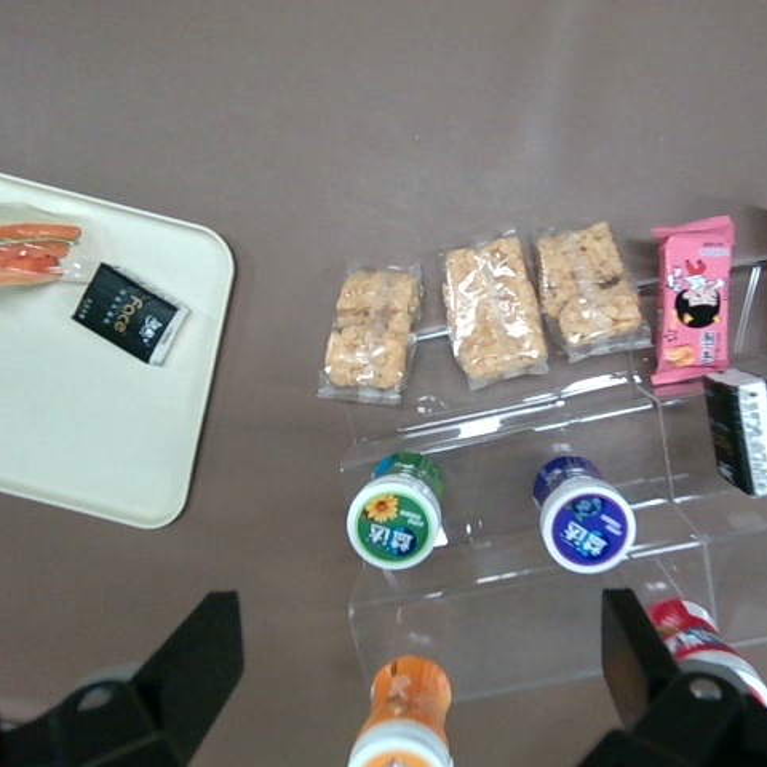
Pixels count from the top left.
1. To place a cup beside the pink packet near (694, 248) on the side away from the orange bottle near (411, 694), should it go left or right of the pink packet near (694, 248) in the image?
right
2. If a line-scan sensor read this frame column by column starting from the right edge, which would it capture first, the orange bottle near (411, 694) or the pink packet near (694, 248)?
the pink packet
